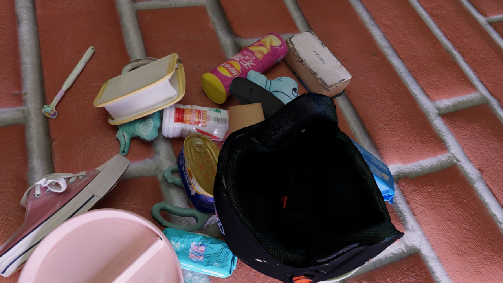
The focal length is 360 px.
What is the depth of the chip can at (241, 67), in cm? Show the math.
Opposite edges: (205, 93), (282, 37)
Real size across the line of sight ≈ 21.0 cm
Apparent size = √((282 − 205)² + (93 − 37)²) = 95 px
Depth = focal length × real size ÷ apparent size = 360 × 21.0 ÷ 95 = 79.6 cm
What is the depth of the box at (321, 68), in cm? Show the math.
Opposite edges: (289, 37), (339, 94)
Real size across the line of sight ≈ 17.8 cm
Apparent size = √((339 − 289)² + (94 − 37)²) = 76 px
Depth = focal length × real size ÷ apparent size = 360 × 17.8 ÷ 76 = 84.3 cm
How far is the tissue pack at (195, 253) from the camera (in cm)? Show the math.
Opposite edges: (169, 240), (237, 257)
Real size across the line of sight ≈ 10.9 cm
Apparent size = √((237 − 169)² + (257 − 240)²) = 70 px
Depth = focal length × real size ÷ apparent size = 360 × 10.9 ÷ 70 = 56.1 cm
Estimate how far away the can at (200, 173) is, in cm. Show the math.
Opposite edges: (201, 135), (194, 208)
Real size across the line of sight ≈ 13.0 cm
Apparent size = √((201 − 194)² + (208 − 135)²) = 73 px
Depth = focal length × real size ÷ apparent size = 360 × 13.0 ÷ 73 = 64.1 cm
